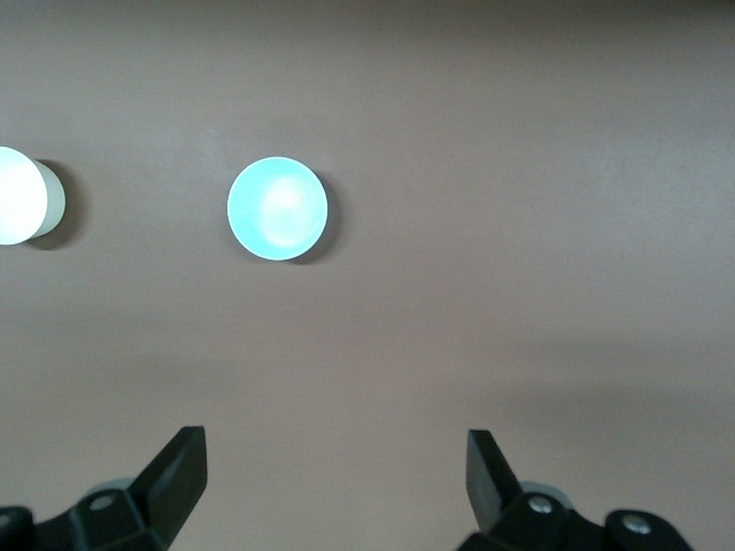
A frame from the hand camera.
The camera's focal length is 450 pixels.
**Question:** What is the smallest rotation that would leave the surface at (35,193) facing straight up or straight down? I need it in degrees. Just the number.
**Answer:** 6

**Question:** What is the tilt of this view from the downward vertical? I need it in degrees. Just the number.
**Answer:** 7

